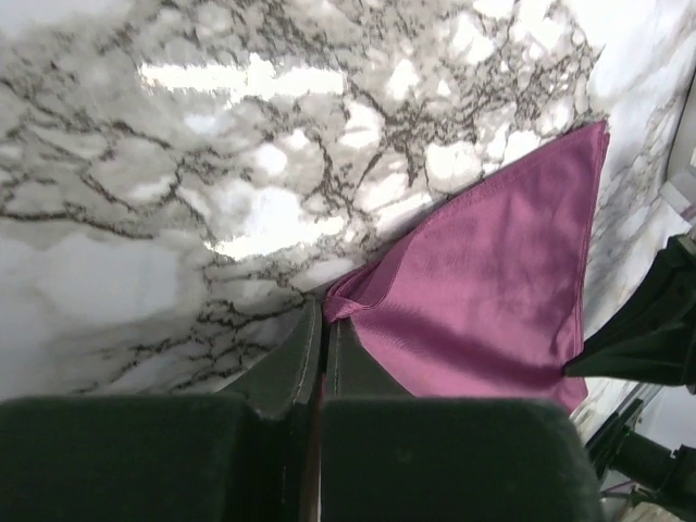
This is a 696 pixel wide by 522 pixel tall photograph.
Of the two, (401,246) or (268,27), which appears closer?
(268,27)

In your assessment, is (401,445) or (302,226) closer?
(401,445)

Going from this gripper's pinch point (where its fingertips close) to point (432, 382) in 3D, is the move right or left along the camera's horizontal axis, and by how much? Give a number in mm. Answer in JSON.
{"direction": "right", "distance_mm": 47}

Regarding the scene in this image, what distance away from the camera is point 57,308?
3.90 inches

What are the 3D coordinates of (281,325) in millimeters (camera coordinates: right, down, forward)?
(-24, 20, 145)

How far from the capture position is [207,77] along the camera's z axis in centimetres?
10.6

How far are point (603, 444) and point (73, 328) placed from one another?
65.6 centimetres

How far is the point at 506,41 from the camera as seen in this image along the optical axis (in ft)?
0.59

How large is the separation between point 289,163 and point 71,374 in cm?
8.1

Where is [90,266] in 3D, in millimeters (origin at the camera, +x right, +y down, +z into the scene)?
(-62, 0, 101)

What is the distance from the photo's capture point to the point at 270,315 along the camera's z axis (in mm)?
141

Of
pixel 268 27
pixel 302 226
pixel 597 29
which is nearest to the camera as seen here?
pixel 268 27

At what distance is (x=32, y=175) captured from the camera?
0.09 m

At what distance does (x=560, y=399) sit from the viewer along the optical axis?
0.34m

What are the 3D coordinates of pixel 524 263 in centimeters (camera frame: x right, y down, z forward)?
(10.1, -0.1, 24.6)

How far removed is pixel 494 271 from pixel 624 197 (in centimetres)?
19.2

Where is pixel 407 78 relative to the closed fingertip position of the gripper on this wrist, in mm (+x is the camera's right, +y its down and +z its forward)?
(26, -85, 0)

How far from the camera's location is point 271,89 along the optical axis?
118mm

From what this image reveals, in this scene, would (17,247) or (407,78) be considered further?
(407,78)

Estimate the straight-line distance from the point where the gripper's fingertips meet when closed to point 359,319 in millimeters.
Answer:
17

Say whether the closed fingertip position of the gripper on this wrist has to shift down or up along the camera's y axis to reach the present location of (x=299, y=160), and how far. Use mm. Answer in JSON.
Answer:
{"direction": "up", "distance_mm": 51}

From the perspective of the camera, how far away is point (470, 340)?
0.23 m

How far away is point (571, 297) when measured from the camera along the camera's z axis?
302 mm

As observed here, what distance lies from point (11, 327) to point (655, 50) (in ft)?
1.25

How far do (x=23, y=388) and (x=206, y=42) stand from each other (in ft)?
0.31

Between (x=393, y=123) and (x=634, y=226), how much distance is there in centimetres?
33.3

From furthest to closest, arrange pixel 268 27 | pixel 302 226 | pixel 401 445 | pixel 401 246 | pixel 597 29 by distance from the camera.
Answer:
pixel 597 29 → pixel 401 246 → pixel 302 226 → pixel 268 27 → pixel 401 445
